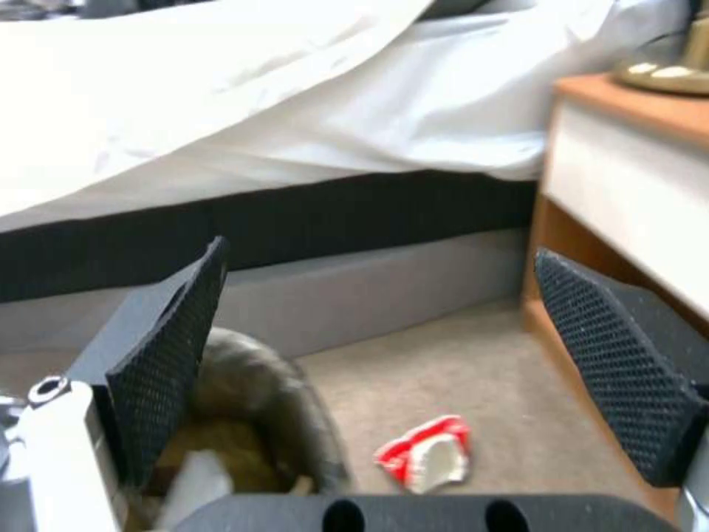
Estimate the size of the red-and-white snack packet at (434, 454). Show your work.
True size ≈ 14.3 cm
Opposite edges: (390, 474), (468, 440)
Size in the image = sqrt((468 - 390)^2 + (474 - 440)^2) = 85 px
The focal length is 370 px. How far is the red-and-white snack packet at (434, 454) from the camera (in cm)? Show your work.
Distance = focal length * true size / size in the image = 370 * 14.3 / 85 = 62.2 cm
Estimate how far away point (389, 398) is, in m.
0.749
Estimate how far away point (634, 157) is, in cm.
50.5
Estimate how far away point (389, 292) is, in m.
0.831
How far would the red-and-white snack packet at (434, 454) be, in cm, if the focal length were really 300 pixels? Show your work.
Distance = focal length * true size / size in the image = 300 * 14.3 / 85 = 50.5 cm
